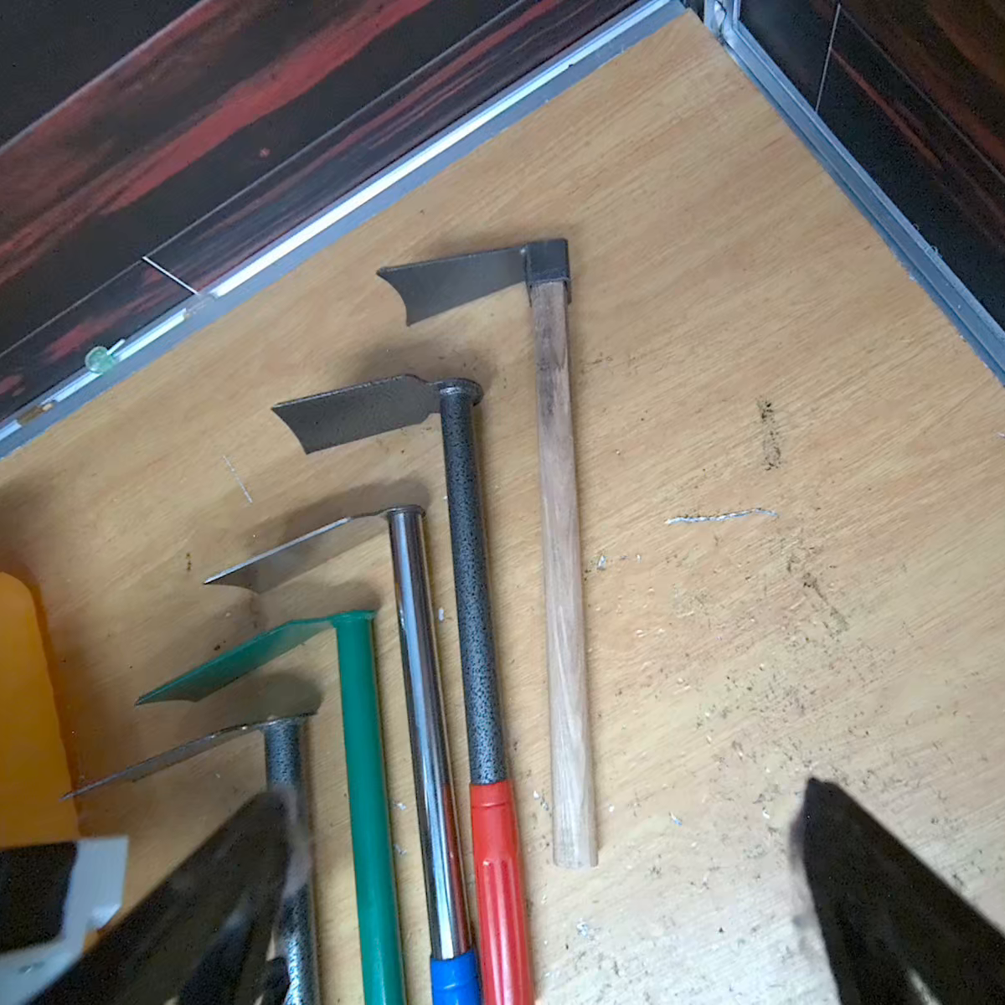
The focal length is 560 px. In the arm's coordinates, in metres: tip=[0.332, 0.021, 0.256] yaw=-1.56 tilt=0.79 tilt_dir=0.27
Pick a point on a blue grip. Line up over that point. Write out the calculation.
Blue grip: pixel (456, 975)
Going straight down, the gripper lands at: (640, 722)
Gap right in the picture ≈ -0.102 m
Gap up in the picture ≈ -0.121 m
Picture right, in the arm's axes = (cos(yaw), sin(yaw)) = (cos(-1.56), sin(-1.56)) = (0.011, -1.000)
Picture up, in the arm's axes = (-sin(yaw), cos(yaw)) = (1.000, 0.011)
Move = gap right × picture right + gap up × picture up = -0.102 × (0.011, -1.000) + (-0.121) × (1.000, 0.011) = (-0.122, 0.101) m
Target = tip + move = (0.332, 0.021) + (-0.122, 0.101) = (0.210, 0.122) m
Length of the move = √((-0.122)² + 0.101²) = 0.158 m
Already lined up (within 0.02 m)? 0.158 ≥ 0.02, so no
